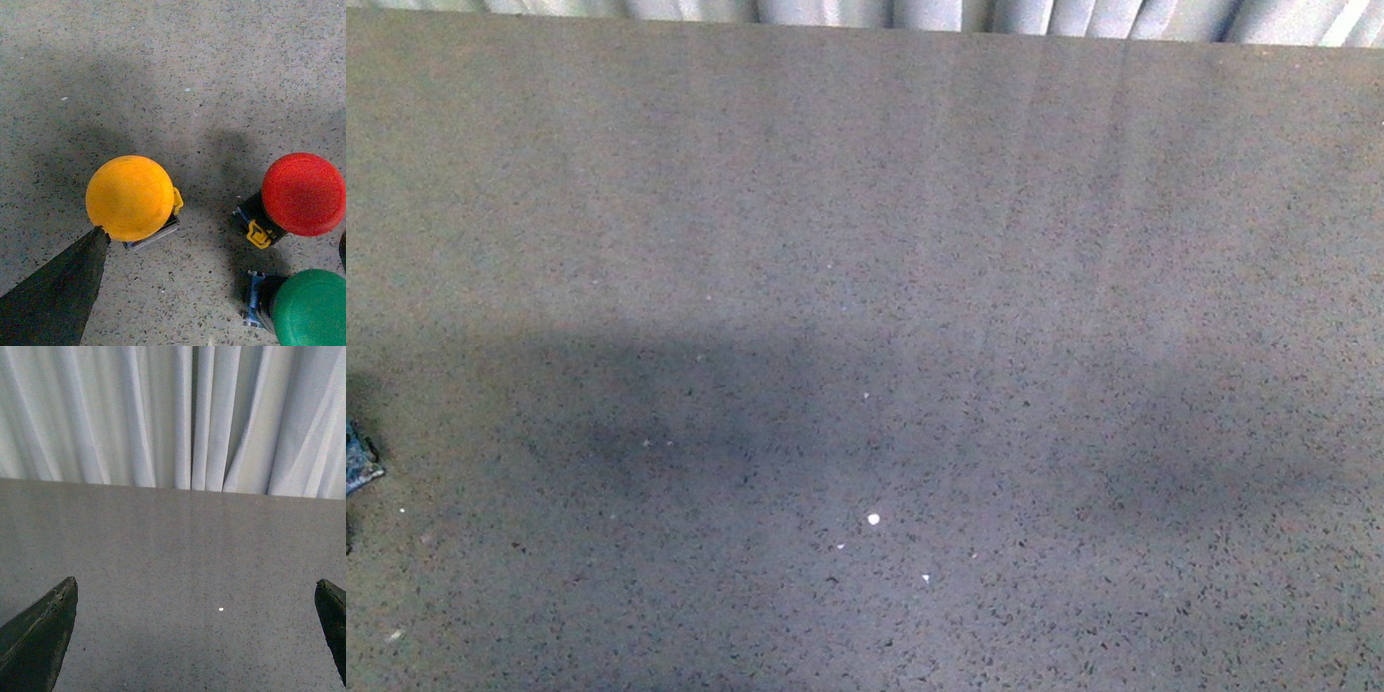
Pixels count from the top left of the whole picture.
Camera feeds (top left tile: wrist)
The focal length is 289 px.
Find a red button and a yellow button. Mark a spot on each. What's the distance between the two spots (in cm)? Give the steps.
Red button: at (304, 194), depth ≈ 12.3 cm
Yellow button: at (129, 197), depth ≈ 11.8 cm
Gap in the image plane ≈ 7.3 cm
Depth gap = 12.3 - 11.8 = 0.5 cm
Straight-line distance = √(gap in the image plane² + depth gap²) = √(7.3² + 0.5²) = 7.3 cm
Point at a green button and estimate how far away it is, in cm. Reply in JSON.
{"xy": [317, 308], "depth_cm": 10.2}
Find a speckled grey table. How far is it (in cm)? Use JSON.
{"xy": [202, 87], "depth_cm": 22.6}
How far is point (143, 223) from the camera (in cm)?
11.6
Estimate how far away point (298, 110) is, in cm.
22.2
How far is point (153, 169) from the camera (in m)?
0.123
